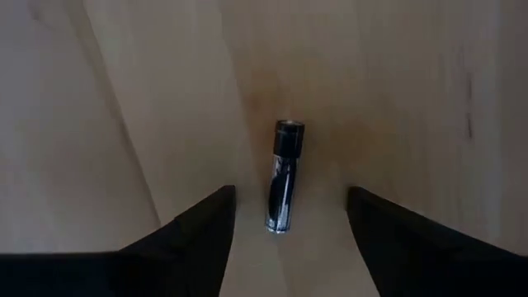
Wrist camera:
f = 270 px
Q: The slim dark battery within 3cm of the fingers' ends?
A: Yes.
